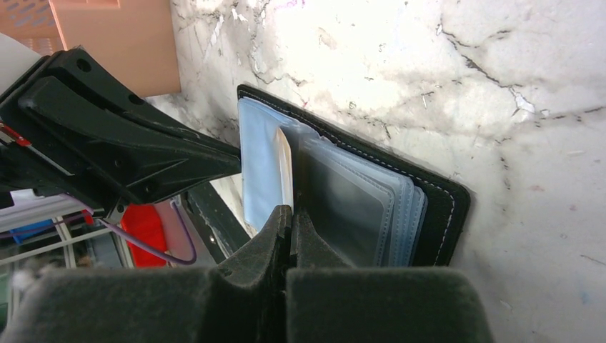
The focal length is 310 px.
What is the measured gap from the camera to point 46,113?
0.160 meters

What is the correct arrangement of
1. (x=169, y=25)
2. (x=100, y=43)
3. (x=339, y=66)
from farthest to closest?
(x=169, y=25) → (x=100, y=43) → (x=339, y=66)

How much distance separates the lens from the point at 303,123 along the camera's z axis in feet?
0.507

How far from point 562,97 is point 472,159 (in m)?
0.028

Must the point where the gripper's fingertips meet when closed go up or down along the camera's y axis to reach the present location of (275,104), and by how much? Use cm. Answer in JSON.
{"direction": "up", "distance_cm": 5.7}

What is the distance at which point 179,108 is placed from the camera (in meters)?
0.351

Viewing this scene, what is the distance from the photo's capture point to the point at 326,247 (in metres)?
0.092

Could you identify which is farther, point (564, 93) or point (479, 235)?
point (479, 235)

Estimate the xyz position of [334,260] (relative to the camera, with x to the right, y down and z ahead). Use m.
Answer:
(0.008, 0.023, 0.083)

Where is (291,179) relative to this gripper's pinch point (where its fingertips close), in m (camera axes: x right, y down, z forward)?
(-0.001, -0.016, 0.011)

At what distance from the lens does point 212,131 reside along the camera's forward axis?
10.98 inches

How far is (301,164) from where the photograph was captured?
6.18 inches

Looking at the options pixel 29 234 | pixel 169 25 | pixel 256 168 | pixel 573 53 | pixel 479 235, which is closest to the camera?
pixel 573 53

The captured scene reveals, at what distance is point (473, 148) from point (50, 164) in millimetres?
220

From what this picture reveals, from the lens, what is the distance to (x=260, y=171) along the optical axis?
0.644 feet

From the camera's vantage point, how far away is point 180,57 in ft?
0.980

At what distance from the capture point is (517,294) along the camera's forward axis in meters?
0.094

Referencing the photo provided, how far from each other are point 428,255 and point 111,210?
8.17 inches

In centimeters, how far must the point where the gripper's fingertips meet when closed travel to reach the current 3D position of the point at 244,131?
7.4

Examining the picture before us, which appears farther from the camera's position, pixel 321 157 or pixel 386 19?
pixel 321 157

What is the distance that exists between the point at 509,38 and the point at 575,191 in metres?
0.042

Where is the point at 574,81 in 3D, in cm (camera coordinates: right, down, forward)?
(6.2, -2.1, 7.0)

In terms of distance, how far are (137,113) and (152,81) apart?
5.05 inches

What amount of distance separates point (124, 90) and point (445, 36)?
7.59 inches

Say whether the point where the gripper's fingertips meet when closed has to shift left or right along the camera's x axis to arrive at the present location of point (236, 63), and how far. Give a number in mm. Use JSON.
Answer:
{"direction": "left", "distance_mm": 40}

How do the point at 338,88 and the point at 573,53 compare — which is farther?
the point at 338,88

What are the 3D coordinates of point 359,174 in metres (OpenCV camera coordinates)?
(0.022, 0.001, 0.124)
